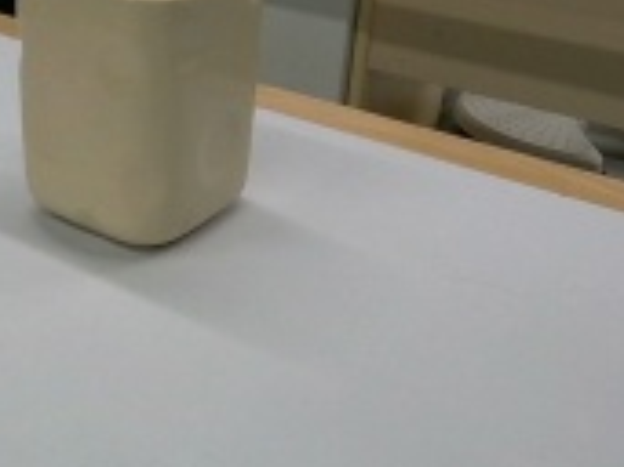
Prompt: Give me the direct distance from the cream square cup @ (136, 93) to the spot at pixel (195, 34). (in inches)
Response: around 1.2 in

Prompt: How far off is the spot at pixel (209, 235) from whoever took this picture in inches?
Response: around 13.5 in

Prompt: i need the depth for the cream square cup @ (136, 93)
(in inches)
Response: around 11.1 in

Prompt: What distance separates the spot at pixel (501, 202) from the spot at pixel (202, 125) in inches?
Response: around 6.7 in

Prompt: What's the camera-distance offset of the spot at pixel (501, 202) beyond the spot at pixel (195, 34) in inches?
Response: around 4.8 in

